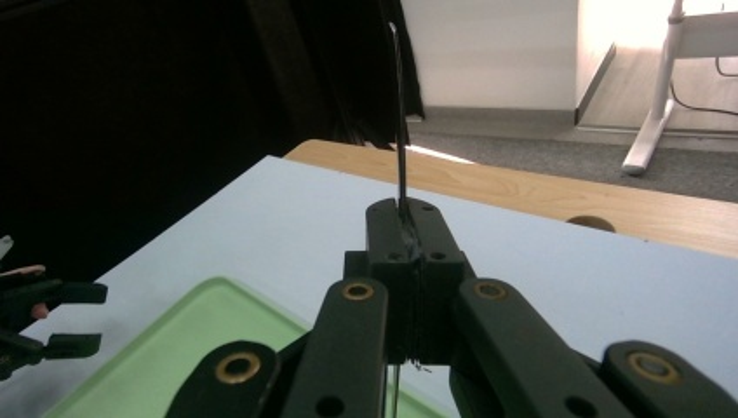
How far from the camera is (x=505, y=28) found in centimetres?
157.2

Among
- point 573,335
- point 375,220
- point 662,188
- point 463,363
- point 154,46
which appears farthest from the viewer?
point 662,188

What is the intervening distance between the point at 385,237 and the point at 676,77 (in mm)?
2200

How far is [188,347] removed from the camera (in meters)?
0.40

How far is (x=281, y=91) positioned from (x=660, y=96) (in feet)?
4.77

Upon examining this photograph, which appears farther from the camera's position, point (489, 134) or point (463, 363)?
point (489, 134)

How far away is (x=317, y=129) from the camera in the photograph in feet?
5.53

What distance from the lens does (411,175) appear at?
0.57 meters

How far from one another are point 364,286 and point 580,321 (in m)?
0.30

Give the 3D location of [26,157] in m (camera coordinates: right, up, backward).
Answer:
(-0.884, 0.132, -0.973)

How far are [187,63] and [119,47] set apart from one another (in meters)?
0.20

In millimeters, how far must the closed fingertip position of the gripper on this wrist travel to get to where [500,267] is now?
286

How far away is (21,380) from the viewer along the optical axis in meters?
0.43

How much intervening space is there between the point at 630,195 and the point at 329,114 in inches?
56.10

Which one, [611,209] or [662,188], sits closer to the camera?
[611,209]

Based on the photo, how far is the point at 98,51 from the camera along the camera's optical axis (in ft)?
3.41

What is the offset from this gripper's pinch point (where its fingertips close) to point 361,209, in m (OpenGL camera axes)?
(-0.018, 0.005, -0.394)

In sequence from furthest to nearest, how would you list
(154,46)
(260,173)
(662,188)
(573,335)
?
(662,188) > (154,46) > (260,173) > (573,335)

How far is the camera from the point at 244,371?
5.5cm

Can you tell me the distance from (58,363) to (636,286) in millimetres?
608

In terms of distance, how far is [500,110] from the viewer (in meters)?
1.80

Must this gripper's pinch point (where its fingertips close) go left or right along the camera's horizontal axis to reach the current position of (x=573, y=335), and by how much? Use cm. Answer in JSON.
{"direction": "right", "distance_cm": 15.3}

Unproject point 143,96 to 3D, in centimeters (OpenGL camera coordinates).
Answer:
(-68.5, 34.1, -114.6)

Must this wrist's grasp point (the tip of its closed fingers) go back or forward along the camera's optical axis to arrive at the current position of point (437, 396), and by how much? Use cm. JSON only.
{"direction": "forward", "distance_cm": 17.8}

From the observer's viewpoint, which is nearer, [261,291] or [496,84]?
[261,291]

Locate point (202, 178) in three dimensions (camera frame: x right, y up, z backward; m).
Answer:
(-0.589, 0.107, -1.343)

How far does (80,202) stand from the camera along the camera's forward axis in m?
1.08
